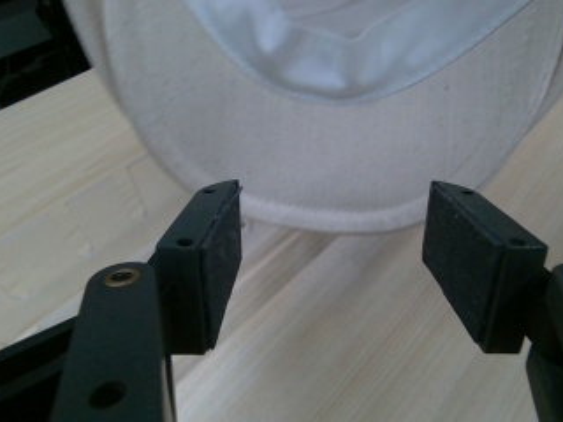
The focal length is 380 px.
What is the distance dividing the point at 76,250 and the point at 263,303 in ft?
0.384

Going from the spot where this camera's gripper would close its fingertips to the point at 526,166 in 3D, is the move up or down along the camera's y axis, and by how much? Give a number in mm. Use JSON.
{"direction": "up", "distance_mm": 31}

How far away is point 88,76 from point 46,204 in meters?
0.208

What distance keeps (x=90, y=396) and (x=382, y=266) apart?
219 mm

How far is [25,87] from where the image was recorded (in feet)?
5.887

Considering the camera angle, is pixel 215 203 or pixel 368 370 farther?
pixel 368 370

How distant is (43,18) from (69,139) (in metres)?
1.501

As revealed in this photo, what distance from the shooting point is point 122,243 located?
0.261 m

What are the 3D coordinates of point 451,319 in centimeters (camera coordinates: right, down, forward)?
(10.0, 6.4, 21.7)

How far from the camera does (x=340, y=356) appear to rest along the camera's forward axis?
0.212 m

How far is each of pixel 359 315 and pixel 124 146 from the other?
26.4 cm

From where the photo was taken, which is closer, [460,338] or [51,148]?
[460,338]

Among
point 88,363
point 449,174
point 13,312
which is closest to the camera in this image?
point 88,363

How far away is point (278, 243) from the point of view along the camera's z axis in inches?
10.57

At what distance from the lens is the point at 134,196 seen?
0.253 m

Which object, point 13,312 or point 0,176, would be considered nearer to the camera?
point 13,312

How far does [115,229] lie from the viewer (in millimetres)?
251

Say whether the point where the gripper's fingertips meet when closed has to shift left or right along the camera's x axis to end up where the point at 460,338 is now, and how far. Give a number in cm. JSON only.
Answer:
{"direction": "right", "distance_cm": 8.9}

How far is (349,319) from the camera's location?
0.741 ft

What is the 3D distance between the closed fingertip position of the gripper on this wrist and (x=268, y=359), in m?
0.142

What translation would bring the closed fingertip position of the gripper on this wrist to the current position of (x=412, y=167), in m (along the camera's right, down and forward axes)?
(0.054, -0.017, 0.082)

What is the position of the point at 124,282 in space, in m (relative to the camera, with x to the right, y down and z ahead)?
(-0.028, 0.013, 0.070)

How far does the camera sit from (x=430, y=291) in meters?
0.231

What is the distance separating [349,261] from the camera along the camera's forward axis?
25.2cm

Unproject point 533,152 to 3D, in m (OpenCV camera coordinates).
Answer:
(0.208, -0.049, 0.298)

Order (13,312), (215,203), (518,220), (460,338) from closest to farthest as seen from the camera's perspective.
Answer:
(215,203)
(460,338)
(13,312)
(518,220)

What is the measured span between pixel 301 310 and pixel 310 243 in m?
0.050
